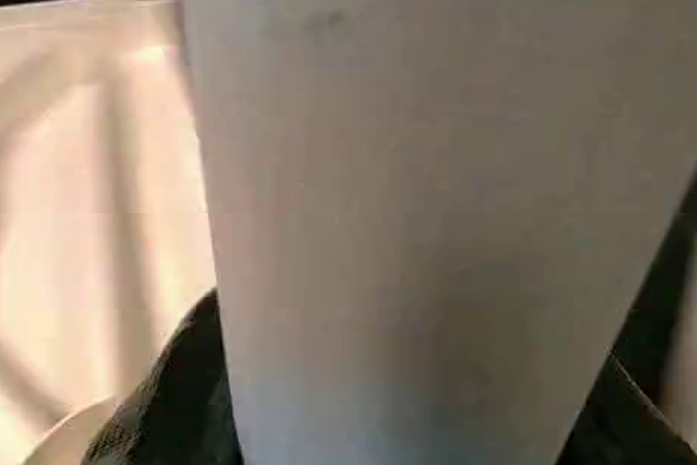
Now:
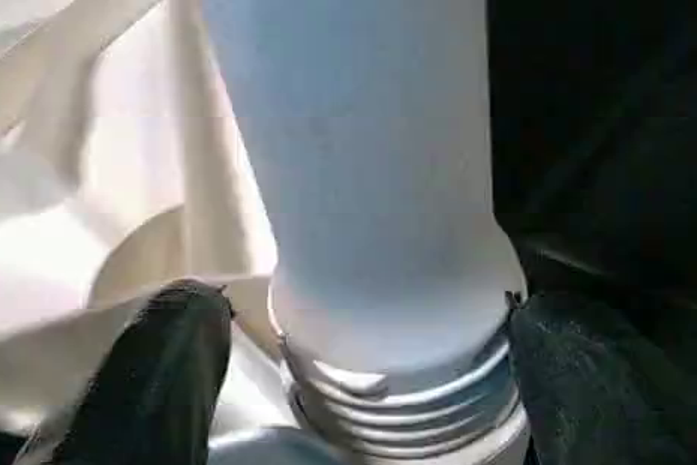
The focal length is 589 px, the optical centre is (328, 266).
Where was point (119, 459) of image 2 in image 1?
on the gripper
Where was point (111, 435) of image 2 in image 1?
on the gripper
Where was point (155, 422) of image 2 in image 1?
on the gripper
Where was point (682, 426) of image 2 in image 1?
on the gripper
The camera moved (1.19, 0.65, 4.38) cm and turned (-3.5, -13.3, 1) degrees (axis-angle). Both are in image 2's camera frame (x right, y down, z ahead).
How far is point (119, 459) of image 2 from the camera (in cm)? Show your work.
Same point in image 1: it moves with the camera, so can't triangulate
Depth by eye ≈ 5.9 cm
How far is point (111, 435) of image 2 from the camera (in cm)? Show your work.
Same point in image 1: it moves with the camera, so can't triangulate
Depth by eye ≈ 6.2 cm
